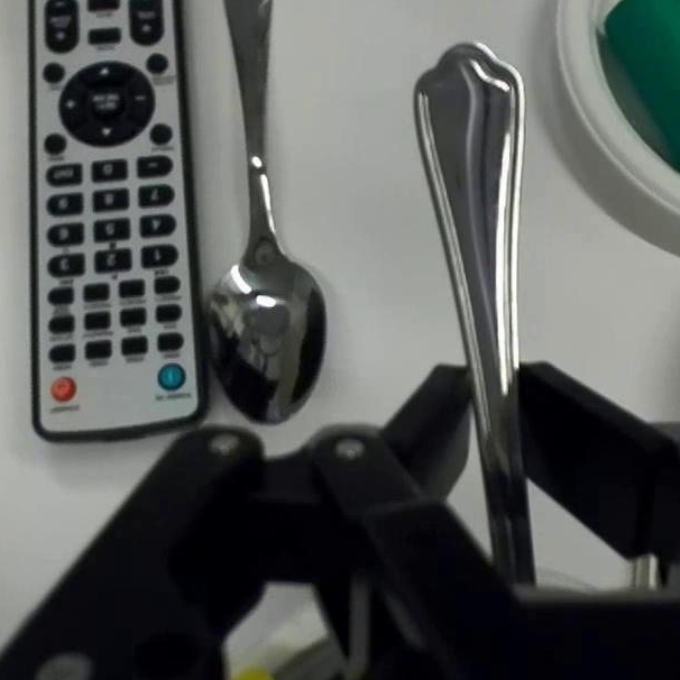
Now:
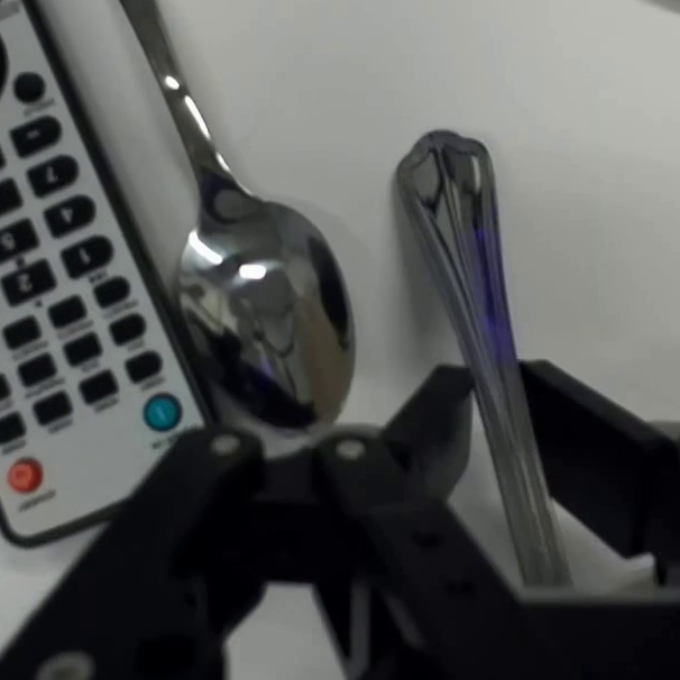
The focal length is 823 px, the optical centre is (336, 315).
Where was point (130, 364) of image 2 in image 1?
[161, 337]
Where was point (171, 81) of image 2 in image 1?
[256, 161]
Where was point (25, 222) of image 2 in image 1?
[125, 220]
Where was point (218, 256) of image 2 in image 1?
[246, 287]
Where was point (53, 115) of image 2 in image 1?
[170, 156]
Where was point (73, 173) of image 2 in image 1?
[169, 198]
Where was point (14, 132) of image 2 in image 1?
[140, 159]
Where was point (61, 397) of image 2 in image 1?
[106, 344]
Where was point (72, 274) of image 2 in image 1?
[144, 264]
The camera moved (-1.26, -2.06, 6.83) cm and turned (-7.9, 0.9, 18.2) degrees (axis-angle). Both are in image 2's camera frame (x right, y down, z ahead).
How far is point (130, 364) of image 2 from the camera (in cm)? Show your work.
Match in image 1: (161, 337)
Lens distortion: small
Corrected for the turn = (161, 337) rotated by (7.9, -0.9, -18.2) degrees = (145, 281)
Shift in y = 281 - 364 = -83 px
Pixels from centre = 281 - 315 = -34 px
Depth = (focal length * move down - pixels from centre * move ahead) / shift = (823 * (-2.06) - (-34) * 6.83) / (-83) = (-1695.38 - (-232.22)) / (-83) = -1463.16 / (-83) = 17.6 cm
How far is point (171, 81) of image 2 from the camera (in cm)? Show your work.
Match in image 1: (256, 161)
Lens distortion: small
Corrected for the turn = (256, 161) rotated by (7.9, -0.9, -18.2) degrees = (176, 78)
Shift in x = 176 - 171 = 5 px, too small to triangulate
Depth by eye ≈ 19.7 cm
